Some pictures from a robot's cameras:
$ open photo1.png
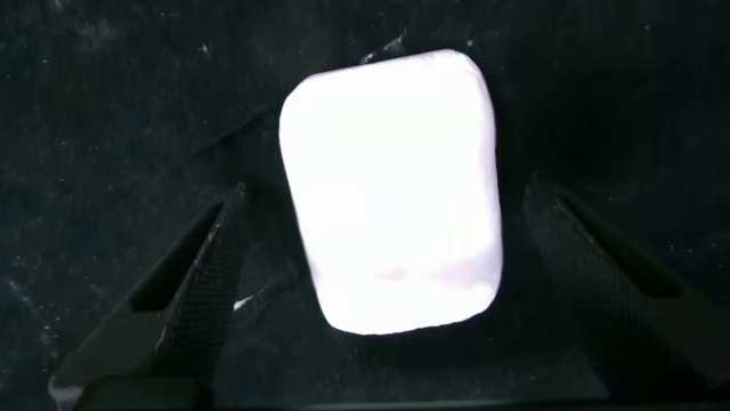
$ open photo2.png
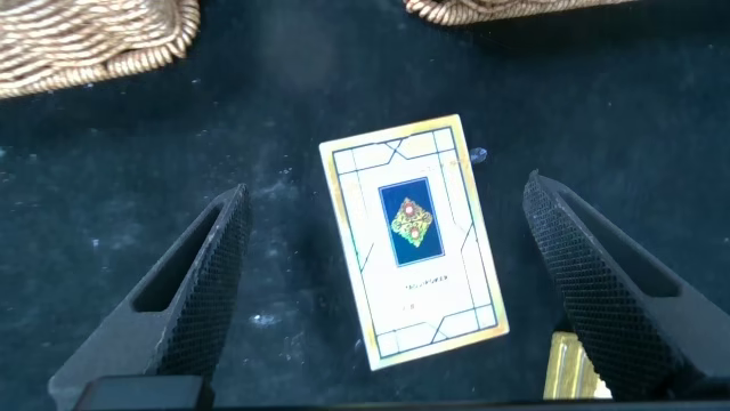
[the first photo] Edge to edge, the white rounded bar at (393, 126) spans 59 millimeters.
